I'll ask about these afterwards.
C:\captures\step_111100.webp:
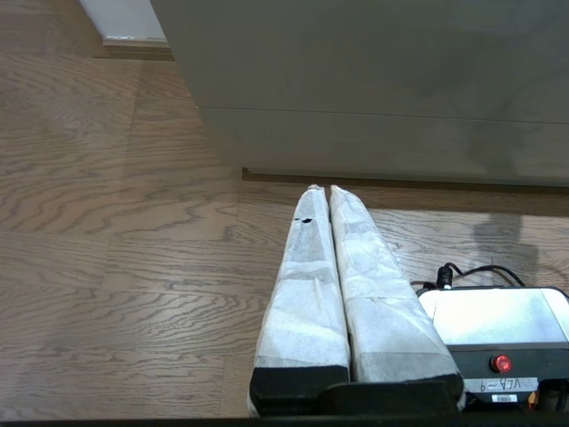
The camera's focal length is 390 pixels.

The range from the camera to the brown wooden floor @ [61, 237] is 97.7 centimetres.
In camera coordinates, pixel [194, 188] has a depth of 100.4 centimetres.
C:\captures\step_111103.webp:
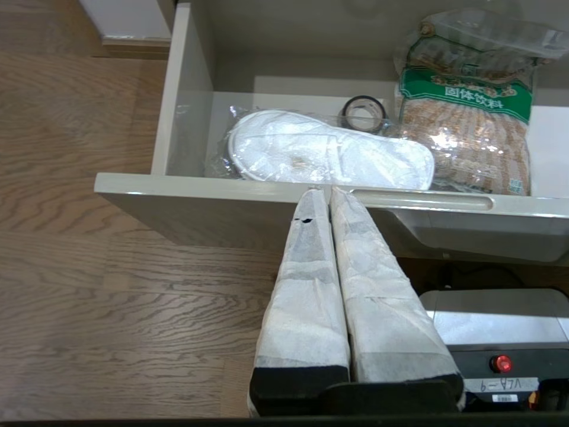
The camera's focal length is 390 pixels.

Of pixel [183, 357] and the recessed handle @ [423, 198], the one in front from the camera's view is the recessed handle @ [423, 198].
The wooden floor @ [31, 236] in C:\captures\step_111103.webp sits 98.0 centimetres from the camera.
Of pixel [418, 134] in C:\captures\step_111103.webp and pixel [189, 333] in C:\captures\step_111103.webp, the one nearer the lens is pixel [418, 134] in C:\captures\step_111103.webp.
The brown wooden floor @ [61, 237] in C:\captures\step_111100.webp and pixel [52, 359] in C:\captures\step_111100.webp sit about 28.8 centimetres from each other.
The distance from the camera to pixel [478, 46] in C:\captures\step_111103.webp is 49.0 centimetres.
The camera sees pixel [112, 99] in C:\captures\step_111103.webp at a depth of 109.1 centimetres.
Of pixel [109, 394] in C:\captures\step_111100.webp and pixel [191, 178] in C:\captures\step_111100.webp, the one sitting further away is pixel [191, 178] in C:\captures\step_111100.webp.
